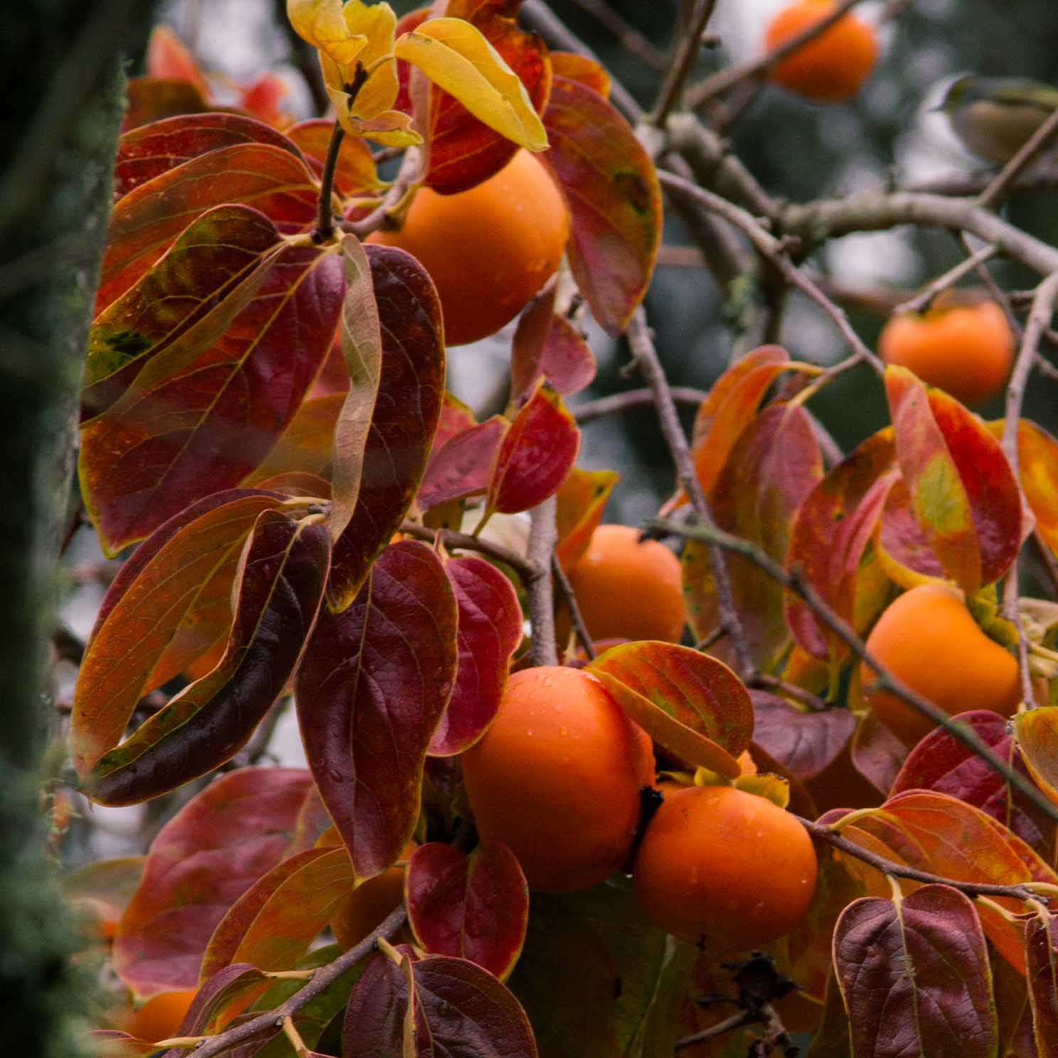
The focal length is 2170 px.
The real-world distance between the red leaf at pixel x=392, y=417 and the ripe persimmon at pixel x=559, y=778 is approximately 12 centimeters.
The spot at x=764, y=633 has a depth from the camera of 88 centimeters.
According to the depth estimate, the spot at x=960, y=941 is 65 centimeters from the camera.
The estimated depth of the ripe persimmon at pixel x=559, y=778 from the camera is 66 centimeters.
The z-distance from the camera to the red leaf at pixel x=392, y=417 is 64 centimeters.
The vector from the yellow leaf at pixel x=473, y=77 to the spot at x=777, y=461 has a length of 31 centimeters.
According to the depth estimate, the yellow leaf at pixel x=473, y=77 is 64 centimeters from the camera.
